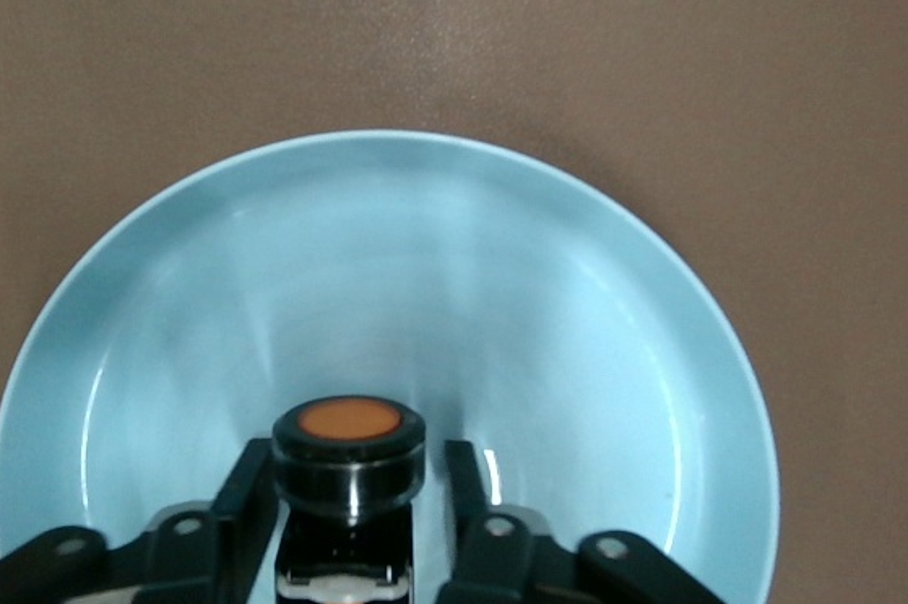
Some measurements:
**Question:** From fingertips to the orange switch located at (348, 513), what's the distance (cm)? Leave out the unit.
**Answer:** 3.8

